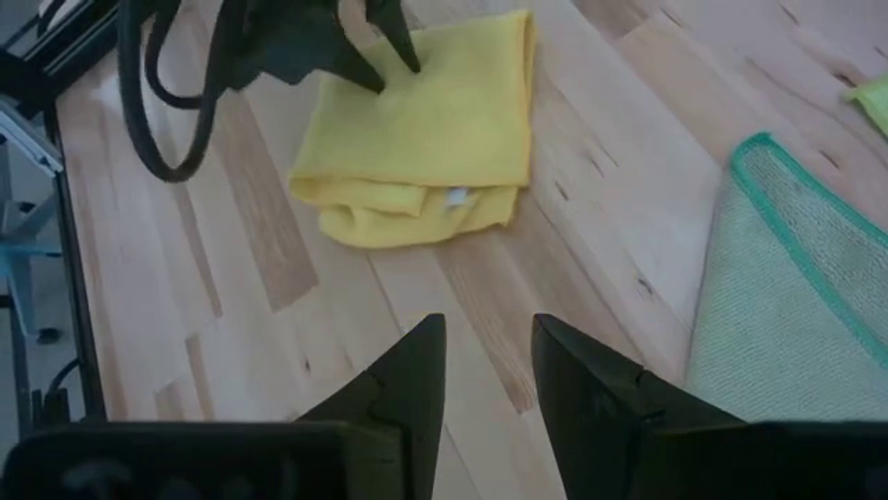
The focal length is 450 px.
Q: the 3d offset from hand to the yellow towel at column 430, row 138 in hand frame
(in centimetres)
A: left 2.1 cm, up 2.0 cm and forward 22.9 cm
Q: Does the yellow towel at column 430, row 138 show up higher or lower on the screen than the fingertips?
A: higher
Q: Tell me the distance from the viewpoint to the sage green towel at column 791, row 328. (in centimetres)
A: 23.0 cm
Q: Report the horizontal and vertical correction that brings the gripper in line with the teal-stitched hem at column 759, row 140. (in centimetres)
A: right 16.7 cm and up 2.6 cm
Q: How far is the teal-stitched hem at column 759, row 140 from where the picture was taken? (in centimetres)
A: 25.4 cm
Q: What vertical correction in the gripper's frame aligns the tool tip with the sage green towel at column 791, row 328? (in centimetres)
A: down 6.1 cm
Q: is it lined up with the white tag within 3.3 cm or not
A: yes
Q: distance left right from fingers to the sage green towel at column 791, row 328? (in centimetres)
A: right 16.7 cm
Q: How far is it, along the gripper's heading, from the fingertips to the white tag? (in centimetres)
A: 20.4 cm
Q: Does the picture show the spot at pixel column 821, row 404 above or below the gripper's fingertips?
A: below
